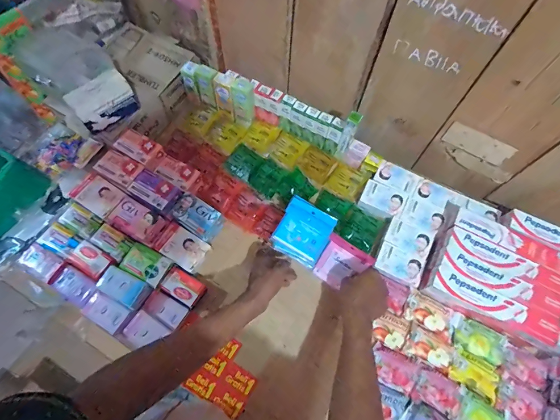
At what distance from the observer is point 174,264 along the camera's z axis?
0.628m

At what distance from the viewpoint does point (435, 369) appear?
58.3 centimetres

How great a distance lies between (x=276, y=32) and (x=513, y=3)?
0.424 m

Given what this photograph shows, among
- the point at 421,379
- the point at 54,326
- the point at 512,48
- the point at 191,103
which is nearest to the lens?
the point at 512,48

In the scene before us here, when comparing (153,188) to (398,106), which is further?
(398,106)

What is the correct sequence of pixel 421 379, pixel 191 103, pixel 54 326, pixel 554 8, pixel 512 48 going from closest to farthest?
pixel 554 8 < pixel 512 48 < pixel 421 379 < pixel 191 103 < pixel 54 326

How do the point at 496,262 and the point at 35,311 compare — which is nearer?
the point at 496,262

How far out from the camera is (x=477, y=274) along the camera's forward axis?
1.974ft

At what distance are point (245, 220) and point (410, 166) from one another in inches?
17.00

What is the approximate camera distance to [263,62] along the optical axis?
77.1 centimetres

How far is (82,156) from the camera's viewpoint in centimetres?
73.1

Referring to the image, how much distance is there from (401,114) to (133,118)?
1.932 feet

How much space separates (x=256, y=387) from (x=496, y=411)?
42.8 centimetres

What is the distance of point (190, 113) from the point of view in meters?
0.826

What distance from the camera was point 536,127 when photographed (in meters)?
0.568

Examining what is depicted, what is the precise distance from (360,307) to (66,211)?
0.609 meters

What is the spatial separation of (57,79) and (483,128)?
0.833 metres

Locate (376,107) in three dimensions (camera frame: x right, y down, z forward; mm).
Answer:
(223, -237, 746)

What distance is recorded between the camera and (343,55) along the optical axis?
69.4 cm

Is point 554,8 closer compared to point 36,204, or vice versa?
point 554,8

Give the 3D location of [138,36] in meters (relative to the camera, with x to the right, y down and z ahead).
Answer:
(-0.340, -0.418, 0.776)

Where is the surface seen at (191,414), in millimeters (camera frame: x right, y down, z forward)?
(-133, 307, 485)

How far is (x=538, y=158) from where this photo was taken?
608 mm
